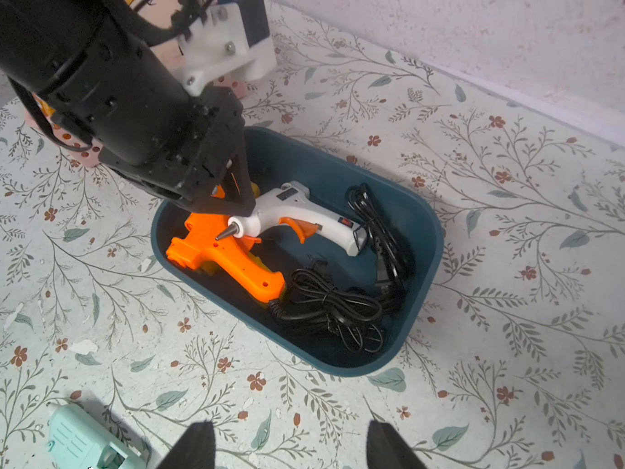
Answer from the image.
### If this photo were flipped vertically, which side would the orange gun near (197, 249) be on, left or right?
left

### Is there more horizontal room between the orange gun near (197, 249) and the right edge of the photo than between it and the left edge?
yes

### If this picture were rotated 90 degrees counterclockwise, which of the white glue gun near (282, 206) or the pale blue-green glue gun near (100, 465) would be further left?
the white glue gun

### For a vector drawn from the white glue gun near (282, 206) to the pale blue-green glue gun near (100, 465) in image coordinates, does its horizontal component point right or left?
left

